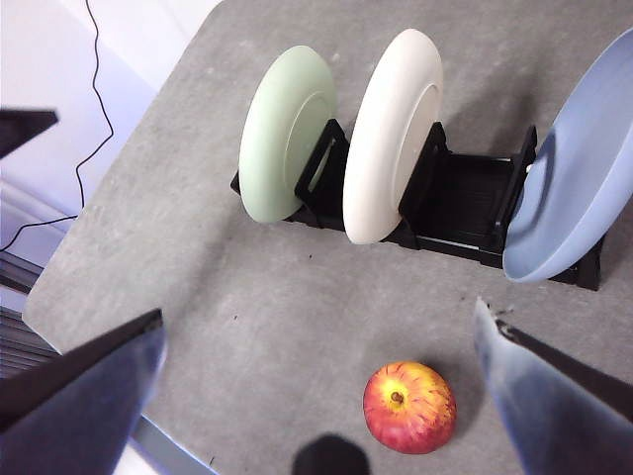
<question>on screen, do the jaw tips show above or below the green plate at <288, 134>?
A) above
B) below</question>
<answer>B)</answer>
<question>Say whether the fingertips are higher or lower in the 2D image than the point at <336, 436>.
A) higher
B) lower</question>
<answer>A)</answer>
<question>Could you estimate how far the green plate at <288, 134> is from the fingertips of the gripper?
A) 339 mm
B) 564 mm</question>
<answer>A)</answer>
